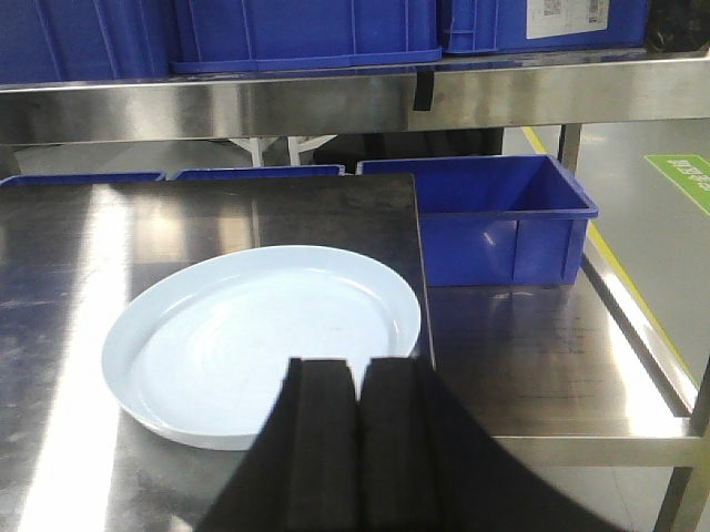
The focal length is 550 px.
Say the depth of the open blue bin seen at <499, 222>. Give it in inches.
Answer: Around 41.3 inches.
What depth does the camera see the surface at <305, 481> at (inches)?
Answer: Maybe 3.1 inches.
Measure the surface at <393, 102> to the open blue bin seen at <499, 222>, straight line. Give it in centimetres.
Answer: Best guess: 56.8 centimetres.
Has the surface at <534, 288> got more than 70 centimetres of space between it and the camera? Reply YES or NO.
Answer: YES.
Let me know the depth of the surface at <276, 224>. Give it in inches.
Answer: Maybe 19.9 inches.
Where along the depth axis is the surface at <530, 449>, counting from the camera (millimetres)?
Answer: Roughly 764 millimetres.
